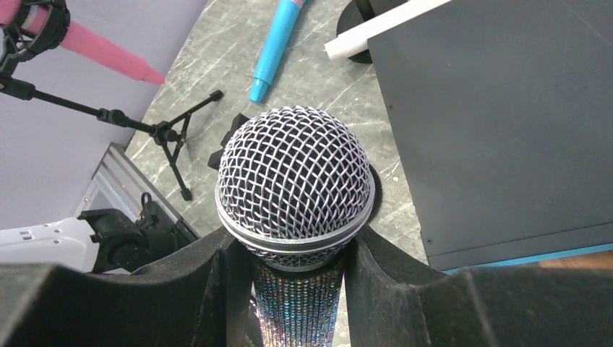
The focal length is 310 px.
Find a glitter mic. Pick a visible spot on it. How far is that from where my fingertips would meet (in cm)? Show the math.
Where the fingertips would meet: at (299, 211), depth ~ 14.9 cm
Glitter mic: at (294, 188), depth ~ 8.9 cm
Ahead = object depth - fingertip depth = 8.9 - 14.9 = -6.0 cm
Right of the fingertips ~ 0.1 cm
Down from the fingertips ~ -1.4 cm
Straight-line distance = sqrt(ahead**2 + right**2 + down**2) = sqrt((-6.0)**2 + 0.1**2 + (-1.4)**2) = 6.2 cm
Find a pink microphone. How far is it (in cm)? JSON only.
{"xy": [84, 43], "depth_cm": 37.6}
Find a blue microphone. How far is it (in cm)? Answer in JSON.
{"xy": [282, 22], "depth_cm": 49.1}
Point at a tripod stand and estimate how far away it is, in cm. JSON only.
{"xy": [24, 46], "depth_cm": 32.8}
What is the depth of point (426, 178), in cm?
32.9
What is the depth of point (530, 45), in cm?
31.0
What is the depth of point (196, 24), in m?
0.63
